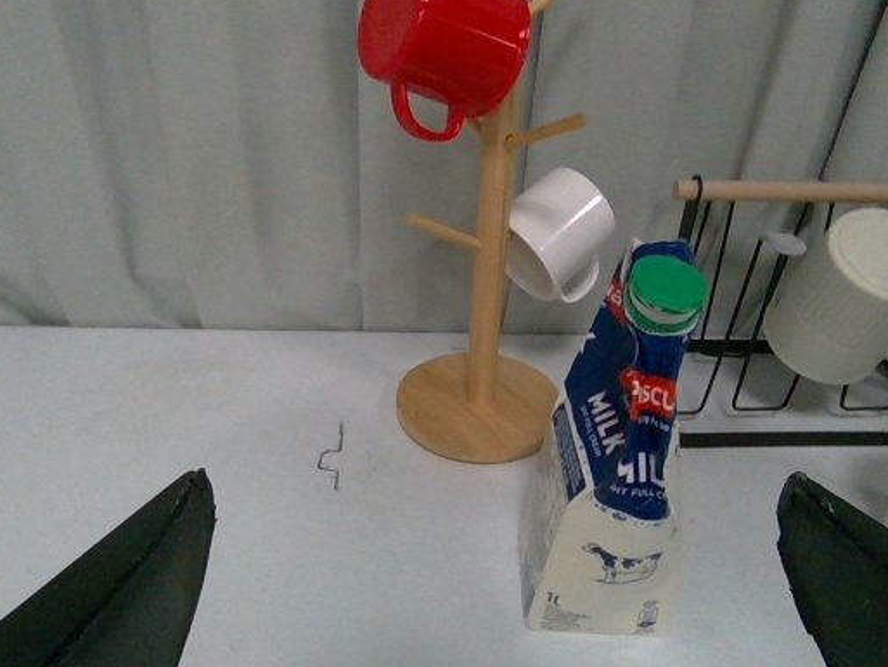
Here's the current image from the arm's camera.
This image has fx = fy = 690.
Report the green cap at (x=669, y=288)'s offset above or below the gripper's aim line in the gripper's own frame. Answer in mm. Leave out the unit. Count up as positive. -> -48
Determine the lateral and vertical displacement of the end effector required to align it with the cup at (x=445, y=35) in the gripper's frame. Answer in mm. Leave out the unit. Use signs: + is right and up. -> (4, 27)
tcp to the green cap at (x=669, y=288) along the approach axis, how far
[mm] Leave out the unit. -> 161
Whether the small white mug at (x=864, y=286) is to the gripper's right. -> yes
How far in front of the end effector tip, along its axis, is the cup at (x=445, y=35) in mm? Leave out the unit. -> 289
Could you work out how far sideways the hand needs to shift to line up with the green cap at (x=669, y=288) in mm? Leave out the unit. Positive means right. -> 87
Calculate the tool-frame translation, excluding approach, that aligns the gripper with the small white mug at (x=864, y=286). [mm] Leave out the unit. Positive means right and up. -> (251, -107)
